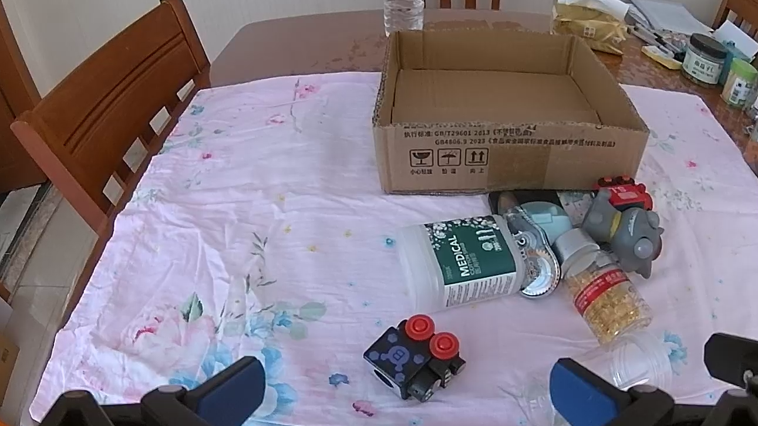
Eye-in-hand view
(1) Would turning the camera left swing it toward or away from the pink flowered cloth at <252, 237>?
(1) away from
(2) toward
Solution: (2) toward
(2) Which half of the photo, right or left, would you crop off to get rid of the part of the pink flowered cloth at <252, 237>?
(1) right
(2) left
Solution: (2) left
